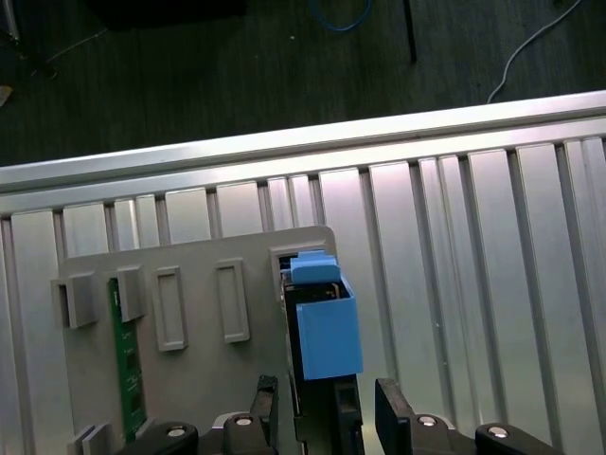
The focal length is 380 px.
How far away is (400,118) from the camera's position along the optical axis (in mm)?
294

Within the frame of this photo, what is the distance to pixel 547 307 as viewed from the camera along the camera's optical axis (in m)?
0.291

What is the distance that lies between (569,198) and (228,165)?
27.2 centimetres

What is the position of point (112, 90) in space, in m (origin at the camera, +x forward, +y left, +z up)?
(1.109, 0.572, 0.423)

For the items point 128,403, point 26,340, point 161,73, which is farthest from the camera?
point 161,73

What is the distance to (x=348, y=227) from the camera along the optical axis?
0.290 metres

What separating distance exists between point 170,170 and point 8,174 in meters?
0.121

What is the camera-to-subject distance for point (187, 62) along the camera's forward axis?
1.120 meters

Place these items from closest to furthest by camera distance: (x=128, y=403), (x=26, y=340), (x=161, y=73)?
1. (x=128, y=403)
2. (x=26, y=340)
3. (x=161, y=73)

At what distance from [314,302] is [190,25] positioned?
124.1 cm

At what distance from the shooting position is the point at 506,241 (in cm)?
29.2

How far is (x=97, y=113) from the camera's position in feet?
3.628

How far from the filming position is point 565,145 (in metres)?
0.297

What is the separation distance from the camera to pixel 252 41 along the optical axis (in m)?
1.132

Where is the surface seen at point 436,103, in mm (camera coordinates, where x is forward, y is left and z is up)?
(1144, -407, 394)

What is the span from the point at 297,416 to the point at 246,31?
1220 mm

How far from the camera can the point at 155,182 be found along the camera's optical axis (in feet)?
0.940

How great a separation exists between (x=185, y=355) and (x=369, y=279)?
0.489 ft

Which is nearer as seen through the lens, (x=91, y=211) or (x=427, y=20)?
(x=91, y=211)

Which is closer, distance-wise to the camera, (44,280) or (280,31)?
(44,280)

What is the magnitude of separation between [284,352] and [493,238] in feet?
0.604

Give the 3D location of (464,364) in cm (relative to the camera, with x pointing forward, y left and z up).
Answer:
(28.8, -12.5, -10.2)

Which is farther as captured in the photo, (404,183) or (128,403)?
(404,183)
